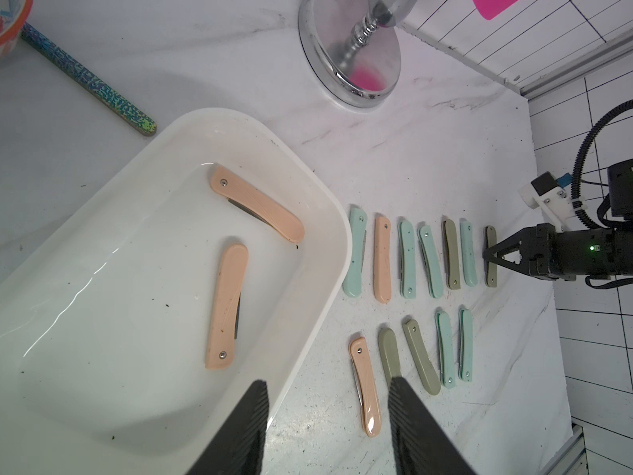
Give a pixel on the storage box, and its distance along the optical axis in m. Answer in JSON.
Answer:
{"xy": [111, 308], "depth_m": 0.191}

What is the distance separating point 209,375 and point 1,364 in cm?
12.3

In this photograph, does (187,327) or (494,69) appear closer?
(187,327)

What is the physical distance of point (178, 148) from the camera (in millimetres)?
210

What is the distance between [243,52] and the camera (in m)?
0.275

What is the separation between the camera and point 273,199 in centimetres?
26.8

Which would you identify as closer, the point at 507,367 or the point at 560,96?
the point at 507,367

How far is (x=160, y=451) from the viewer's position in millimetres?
195

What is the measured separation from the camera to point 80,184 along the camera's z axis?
19.4 cm

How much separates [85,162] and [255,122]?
12.9cm

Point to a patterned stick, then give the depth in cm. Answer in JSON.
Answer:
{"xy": [90, 80], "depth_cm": 20.0}

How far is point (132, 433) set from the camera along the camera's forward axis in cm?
18.8

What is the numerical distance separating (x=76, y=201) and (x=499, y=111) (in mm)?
706

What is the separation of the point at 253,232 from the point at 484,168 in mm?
464

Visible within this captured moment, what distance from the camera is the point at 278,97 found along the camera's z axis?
291mm

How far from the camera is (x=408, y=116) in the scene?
404 mm

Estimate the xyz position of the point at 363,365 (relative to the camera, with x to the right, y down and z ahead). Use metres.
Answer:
(0.053, 0.134, 0.298)

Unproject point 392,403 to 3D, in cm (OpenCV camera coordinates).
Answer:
(2.5, 5.1, 8.8)

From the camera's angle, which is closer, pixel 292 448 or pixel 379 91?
pixel 292 448
